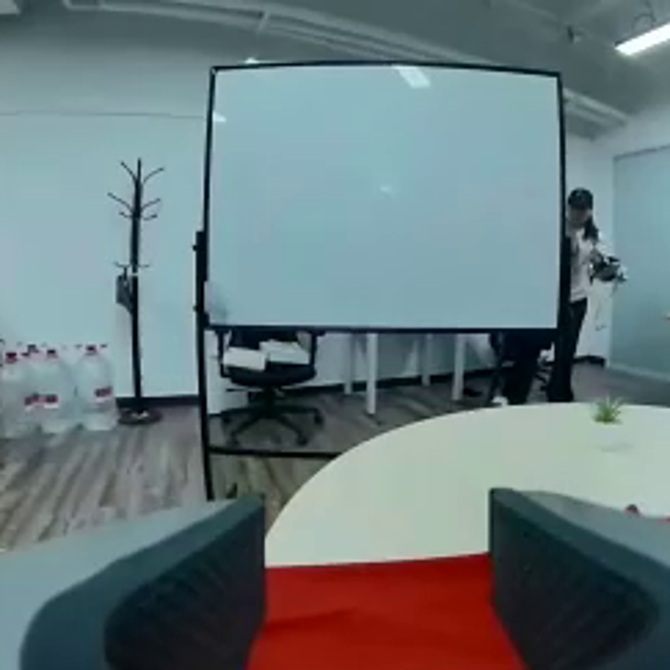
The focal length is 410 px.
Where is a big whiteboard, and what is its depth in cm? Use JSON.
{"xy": [373, 197], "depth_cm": 129.9}
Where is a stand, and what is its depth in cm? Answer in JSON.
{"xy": [133, 412], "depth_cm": 256.6}
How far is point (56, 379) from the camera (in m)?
2.197
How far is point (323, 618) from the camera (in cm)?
28.2
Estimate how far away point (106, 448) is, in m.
2.060
